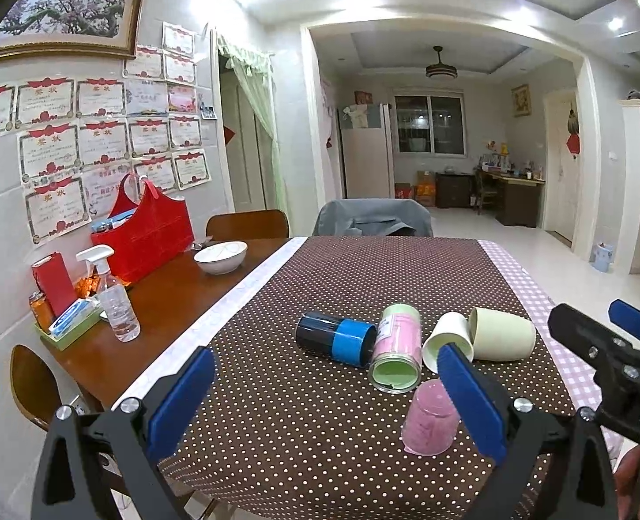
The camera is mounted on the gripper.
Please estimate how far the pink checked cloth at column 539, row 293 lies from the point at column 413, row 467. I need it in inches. The real-world distance between the pink checked cloth at column 539, row 293 and the point at column 413, row 467 is approximately 20 inches.
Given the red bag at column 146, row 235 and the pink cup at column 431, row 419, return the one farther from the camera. Between the red bag at column 146, row 235 and the pink cup at column 431, row 419, the one lying at greater depth is the red bag.
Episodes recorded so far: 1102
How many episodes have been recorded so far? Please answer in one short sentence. So far, 1102 episodes have been recorded.
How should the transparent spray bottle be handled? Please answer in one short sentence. It should be gripped gently around its body and kept upright, without pressing the trigger.
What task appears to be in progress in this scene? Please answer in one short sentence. Two grippers appear to be positioned to handle or arrange the cups and containers on the table.
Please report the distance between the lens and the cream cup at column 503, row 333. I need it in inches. The camera is separated from the cream cup at column 503, row 333 by 12 inches.
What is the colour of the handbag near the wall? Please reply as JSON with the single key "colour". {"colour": "red"}
